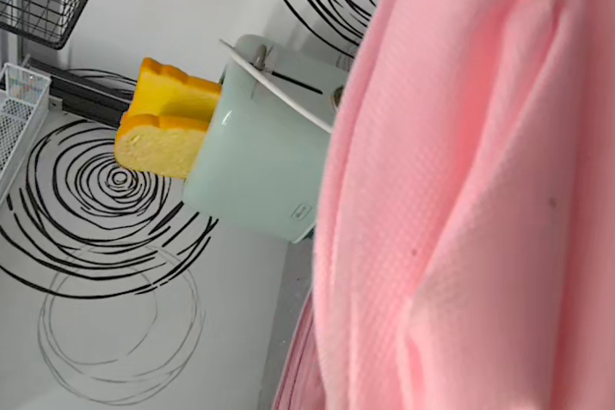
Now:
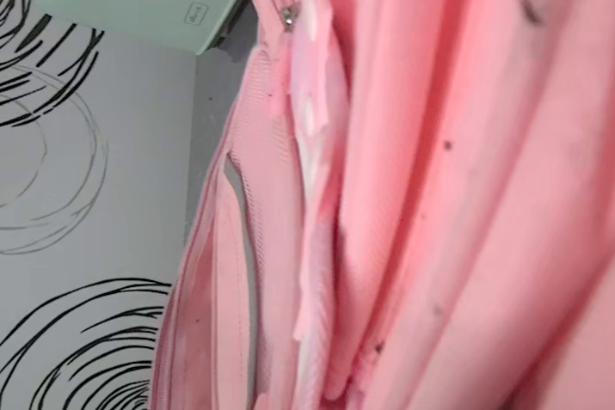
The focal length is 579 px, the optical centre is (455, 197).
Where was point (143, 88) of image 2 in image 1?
[240, 270]
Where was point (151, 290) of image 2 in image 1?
out of view
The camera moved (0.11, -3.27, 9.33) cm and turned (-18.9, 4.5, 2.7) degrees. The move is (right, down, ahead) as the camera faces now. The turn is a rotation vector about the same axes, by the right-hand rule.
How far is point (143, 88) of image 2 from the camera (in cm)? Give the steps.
Match in image 1: (240, 270)
Lens distortion: small, but non-square pixels can throw off triangulation
Estimated depth ≈ 64.9 cm
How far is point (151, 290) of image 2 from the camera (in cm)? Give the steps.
Match in image 1: out of view, so can't triangulate
Estimated depth ≈ 61.0 cm
